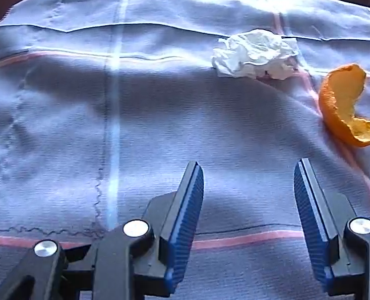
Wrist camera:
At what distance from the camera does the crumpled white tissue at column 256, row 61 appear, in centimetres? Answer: 20.4 cm.
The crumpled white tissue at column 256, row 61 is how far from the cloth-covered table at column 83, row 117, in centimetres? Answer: 12.5 cm.
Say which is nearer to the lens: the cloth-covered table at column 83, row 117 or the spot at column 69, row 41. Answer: The cloth-covered table at column 83, row 117.
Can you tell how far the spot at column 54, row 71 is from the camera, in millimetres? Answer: 215 mm.
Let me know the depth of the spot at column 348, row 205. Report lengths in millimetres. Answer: 89 mm.
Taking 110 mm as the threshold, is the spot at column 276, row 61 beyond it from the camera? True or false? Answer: True.
